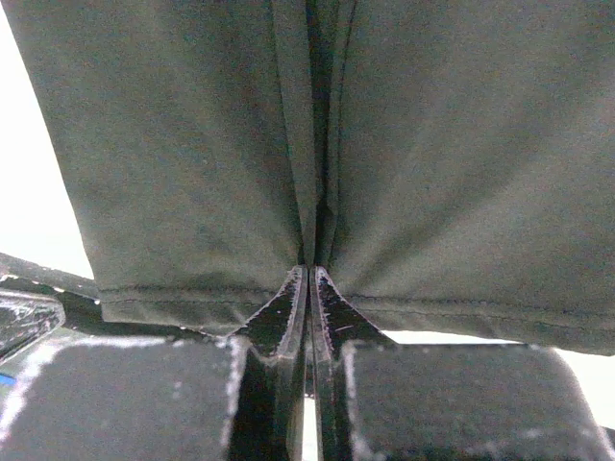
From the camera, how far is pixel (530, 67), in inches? About 4.8 inches
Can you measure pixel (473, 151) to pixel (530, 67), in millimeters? About 31 millimeters
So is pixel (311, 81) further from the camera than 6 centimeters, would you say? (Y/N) Y
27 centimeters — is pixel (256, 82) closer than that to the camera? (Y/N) Y
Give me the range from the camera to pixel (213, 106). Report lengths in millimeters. About 136 millimeters
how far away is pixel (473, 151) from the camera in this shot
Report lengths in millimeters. About 133 millimeters
